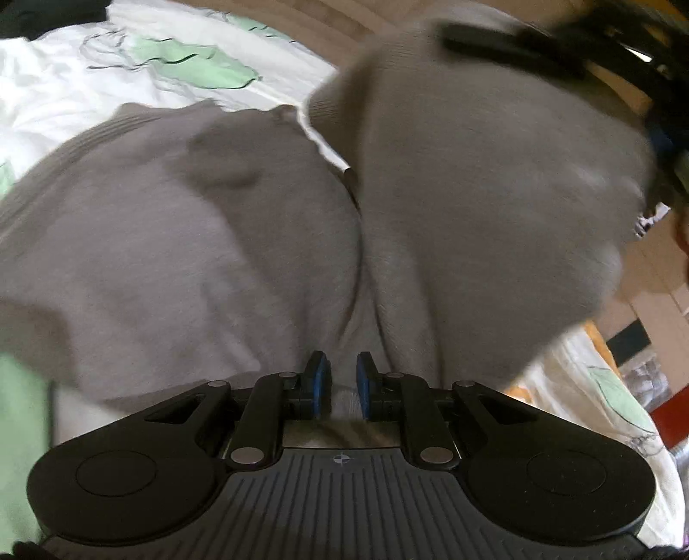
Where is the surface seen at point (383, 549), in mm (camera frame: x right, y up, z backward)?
(7, -40, -37)

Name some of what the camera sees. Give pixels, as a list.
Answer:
- grey sweater (267,241)
- white bedspread (64,86)

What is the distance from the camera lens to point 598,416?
268mm

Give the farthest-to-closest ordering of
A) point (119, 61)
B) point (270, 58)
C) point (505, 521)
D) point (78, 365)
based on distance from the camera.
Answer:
point (270, 58)
point (119, 61)
point (78, 365)
point (505, 521)

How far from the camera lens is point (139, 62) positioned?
0.839 feet

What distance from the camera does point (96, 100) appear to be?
181 millimetres

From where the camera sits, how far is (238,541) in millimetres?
37

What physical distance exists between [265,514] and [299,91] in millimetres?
568

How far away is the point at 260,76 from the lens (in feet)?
1.395

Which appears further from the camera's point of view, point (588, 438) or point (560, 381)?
point (560, 381)

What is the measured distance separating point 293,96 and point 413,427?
49.7cm

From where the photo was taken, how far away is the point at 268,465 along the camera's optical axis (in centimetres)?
5.9

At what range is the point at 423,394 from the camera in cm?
8.8

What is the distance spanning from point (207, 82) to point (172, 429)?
411mm

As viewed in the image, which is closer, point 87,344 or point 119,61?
point 87,344

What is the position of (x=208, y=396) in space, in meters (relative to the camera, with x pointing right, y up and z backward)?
(-0.039, -0.031, -0.085)

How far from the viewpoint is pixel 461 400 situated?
82 millimetres

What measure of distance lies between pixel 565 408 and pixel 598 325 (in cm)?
50.7
